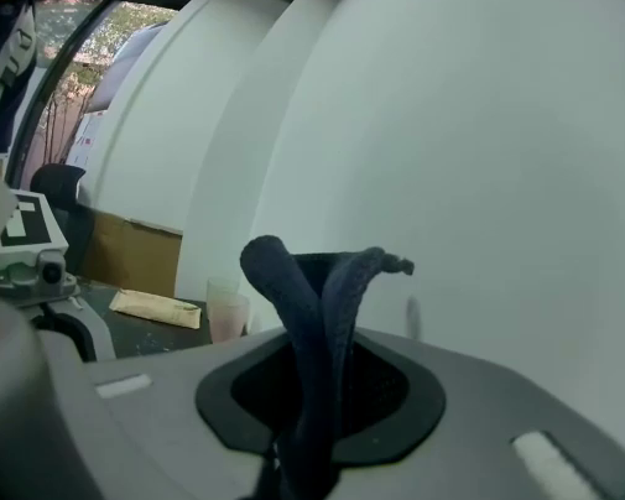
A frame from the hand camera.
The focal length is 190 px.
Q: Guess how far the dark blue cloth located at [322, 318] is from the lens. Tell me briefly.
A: I'd say 3.3 inches.
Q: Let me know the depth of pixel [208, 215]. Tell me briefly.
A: 20.2 inches, roughly.
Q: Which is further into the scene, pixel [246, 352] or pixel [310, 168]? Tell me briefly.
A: The farther one is pixel [310, 168].
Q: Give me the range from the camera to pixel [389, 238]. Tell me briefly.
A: It's 5.7 inches away.
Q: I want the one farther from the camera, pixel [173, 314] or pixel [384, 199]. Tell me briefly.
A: Pixel [173, 314] is further.
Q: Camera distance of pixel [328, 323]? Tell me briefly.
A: About 3.1 inches from the camera.
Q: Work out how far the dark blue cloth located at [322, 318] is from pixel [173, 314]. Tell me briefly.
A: It comes to 16.4 inches.
